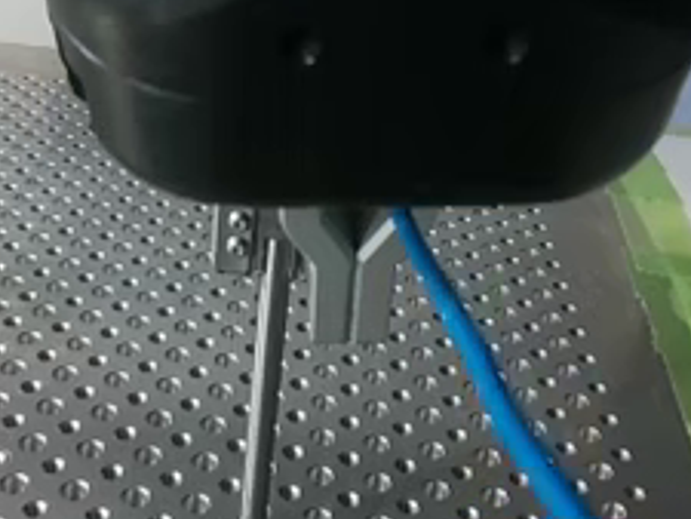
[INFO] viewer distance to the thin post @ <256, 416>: 254 millimeters.
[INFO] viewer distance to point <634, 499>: 337 millimeters.
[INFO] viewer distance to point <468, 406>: 364 millimeters.
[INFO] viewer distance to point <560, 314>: 434 millimeters.
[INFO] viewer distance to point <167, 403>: 344 millimeters.
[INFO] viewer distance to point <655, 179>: 587 millimeters.
